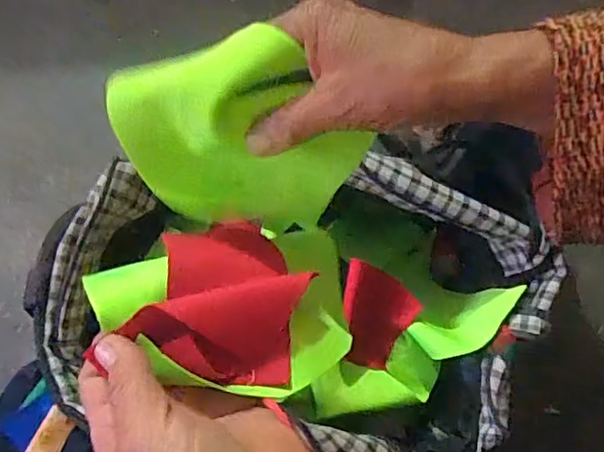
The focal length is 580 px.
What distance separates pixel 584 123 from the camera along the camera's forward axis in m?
0.262

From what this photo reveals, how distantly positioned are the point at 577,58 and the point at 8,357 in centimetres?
68.2

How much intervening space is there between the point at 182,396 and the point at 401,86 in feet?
0.559

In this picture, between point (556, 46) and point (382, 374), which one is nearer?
point (556, 46)

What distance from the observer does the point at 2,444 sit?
609 millimetres

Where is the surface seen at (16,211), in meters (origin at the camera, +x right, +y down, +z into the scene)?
(-0.352, -0.018, 0.721)

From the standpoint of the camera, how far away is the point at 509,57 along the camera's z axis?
0.851 ft

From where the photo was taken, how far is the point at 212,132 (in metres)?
0.294

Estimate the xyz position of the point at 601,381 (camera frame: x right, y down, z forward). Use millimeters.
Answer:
(357, 185, 696)

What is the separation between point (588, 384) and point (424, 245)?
26.1 cm

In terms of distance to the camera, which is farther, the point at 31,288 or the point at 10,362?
the point at 10,362

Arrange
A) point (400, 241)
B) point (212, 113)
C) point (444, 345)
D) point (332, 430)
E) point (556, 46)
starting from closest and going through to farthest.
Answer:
1. point (556, 46)
2. point (212, 113)
3. point (332, 430)
4. point (444, 345)
5. point (400, 241)

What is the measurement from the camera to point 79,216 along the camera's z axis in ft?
1.691

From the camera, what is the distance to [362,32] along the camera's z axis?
27.0cm

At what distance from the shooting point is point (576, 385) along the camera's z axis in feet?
2.296

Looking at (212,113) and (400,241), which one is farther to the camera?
(400,241)

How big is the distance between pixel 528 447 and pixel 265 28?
2.013 feet

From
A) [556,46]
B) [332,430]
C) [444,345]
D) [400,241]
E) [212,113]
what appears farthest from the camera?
[400,241]

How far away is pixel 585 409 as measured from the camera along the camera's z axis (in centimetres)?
69.2

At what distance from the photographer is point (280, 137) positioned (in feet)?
0.959

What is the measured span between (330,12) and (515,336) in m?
0.366

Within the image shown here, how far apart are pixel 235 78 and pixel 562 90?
0.488 feet

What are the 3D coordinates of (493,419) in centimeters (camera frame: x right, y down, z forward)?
(17.2, 17.4, 52.6)
